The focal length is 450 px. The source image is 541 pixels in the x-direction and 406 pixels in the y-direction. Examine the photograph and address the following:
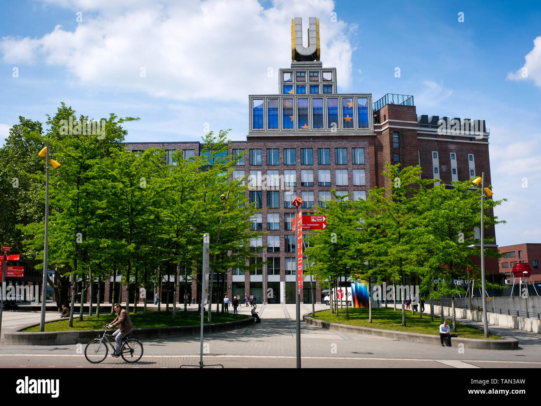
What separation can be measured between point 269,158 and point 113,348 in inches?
2398

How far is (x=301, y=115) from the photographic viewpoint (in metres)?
77.7

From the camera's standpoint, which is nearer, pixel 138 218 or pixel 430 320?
pixel 138 218

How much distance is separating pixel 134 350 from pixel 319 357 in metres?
6.43

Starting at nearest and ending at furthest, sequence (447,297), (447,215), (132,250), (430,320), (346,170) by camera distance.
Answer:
(132,250), (447,215), (430,320), (447,297), (346,170)

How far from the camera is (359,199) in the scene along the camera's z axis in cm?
3350

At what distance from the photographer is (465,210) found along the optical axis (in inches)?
1009

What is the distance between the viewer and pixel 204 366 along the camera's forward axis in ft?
42.1

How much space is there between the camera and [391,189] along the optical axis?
30246 mm

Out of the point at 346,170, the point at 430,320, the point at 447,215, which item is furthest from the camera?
the point at 346,170

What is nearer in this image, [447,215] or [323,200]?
[447,215]

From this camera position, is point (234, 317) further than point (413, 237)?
Yes

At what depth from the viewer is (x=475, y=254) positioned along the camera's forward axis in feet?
87.2

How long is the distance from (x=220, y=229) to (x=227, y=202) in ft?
10.9

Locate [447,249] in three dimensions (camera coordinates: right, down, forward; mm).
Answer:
(9647, 2526, 24261)

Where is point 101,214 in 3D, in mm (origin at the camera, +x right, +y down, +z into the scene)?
(-8526, 567, 22536)

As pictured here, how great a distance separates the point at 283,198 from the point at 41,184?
44012 mm

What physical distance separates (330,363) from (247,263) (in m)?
54.0

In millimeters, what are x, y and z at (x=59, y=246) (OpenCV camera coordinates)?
(-10212, 2085, 21615)

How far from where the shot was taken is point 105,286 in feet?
227

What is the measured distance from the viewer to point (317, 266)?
32.2 m

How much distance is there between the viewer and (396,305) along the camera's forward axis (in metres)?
57.3

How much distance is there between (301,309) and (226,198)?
2477cm
